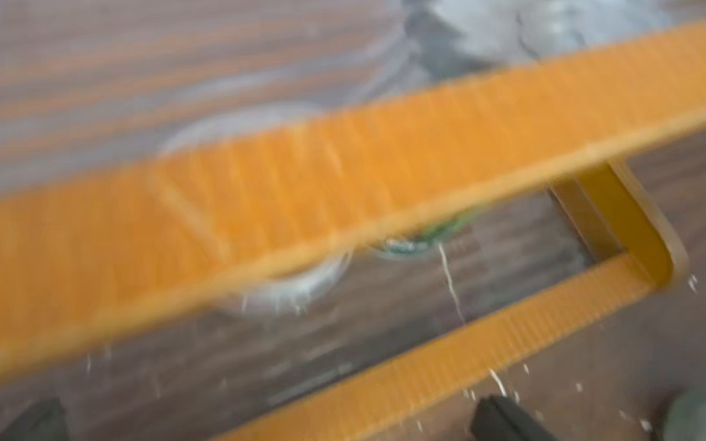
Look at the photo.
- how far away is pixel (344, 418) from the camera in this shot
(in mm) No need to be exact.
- Approx. 188 mm.
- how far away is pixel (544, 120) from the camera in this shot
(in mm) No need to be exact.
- Approx. 86 mm.
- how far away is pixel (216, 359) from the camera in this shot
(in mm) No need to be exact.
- Approx. 197 mm.
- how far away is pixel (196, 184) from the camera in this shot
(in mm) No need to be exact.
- Approx. 59 mm.
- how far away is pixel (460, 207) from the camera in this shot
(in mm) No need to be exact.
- Approx. 74 mm.
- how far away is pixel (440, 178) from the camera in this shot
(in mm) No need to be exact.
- Approx. 74 mm.
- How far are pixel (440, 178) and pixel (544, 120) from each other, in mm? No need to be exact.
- Approx. 25 mm.
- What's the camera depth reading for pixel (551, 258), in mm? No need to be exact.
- Approx. 270 mm.
